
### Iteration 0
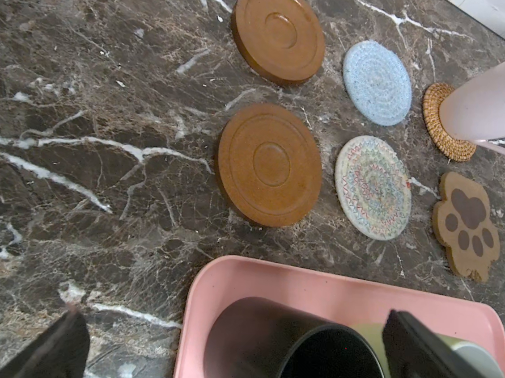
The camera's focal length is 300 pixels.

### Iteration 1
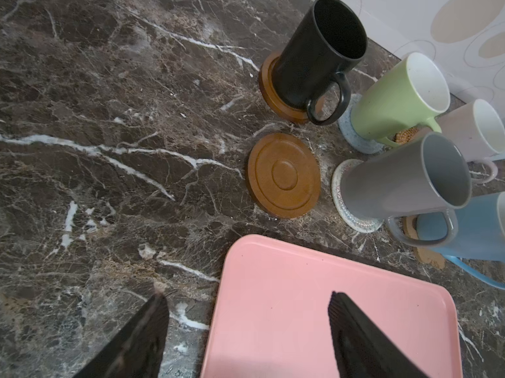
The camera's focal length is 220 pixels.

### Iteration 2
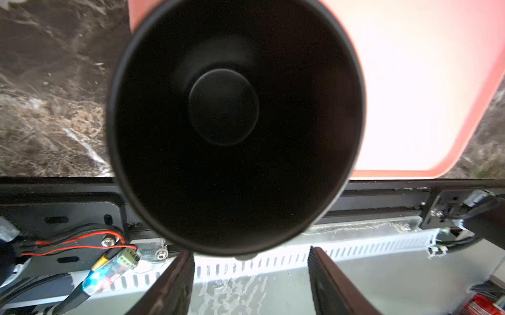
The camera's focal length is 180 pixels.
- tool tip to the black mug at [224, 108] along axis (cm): 8.0
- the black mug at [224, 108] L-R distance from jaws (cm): left 2.1
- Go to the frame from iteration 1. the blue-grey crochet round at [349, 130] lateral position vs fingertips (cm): right 16.7
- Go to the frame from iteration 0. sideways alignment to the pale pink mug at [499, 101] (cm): right 28.9
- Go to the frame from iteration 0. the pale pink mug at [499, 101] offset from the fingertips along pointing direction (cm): 25.8
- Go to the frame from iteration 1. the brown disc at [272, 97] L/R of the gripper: right
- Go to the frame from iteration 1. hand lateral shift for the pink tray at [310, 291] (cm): right 7.7
